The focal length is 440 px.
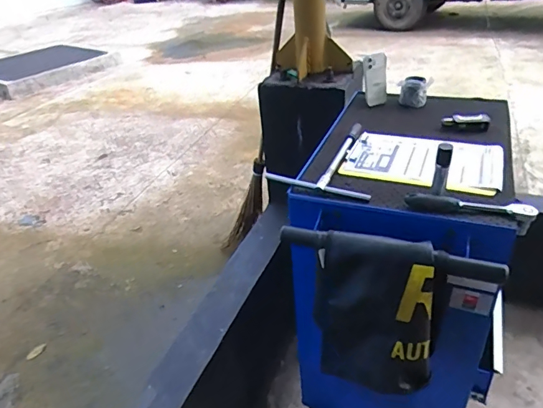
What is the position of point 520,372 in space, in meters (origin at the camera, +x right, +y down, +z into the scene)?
(0.863, 0.585, 1.523)

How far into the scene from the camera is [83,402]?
1.569 meters

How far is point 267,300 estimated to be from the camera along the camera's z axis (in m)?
1.474

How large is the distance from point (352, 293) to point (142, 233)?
1576mm

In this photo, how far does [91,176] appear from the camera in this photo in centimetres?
270.4

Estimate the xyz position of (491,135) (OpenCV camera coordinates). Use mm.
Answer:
(546, -171, 1091)

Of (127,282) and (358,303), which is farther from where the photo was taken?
(127,282)

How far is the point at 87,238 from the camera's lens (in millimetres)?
2307

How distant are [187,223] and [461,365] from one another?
1554 mm

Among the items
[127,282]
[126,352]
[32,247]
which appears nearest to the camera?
[126,352]

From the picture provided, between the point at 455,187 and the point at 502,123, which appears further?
the point at 502,123

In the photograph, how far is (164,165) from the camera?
275.3cm

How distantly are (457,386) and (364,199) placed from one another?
0.558 meters

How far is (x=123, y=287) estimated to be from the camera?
2038mm

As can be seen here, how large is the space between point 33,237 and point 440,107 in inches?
85.48

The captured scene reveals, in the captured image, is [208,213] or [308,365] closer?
[308,365]

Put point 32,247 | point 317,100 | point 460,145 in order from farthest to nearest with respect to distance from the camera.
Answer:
1. point 32,247
2. point 317,100
3. point 460,145

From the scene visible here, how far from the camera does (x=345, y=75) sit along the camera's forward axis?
1426 mm

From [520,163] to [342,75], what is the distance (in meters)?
1.580

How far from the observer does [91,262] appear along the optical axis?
218.9 cm

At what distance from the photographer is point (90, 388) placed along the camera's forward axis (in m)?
1.613

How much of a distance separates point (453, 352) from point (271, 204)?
0.868 metres

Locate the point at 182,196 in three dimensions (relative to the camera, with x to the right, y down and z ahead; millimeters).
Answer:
(-524, -42, 2574)
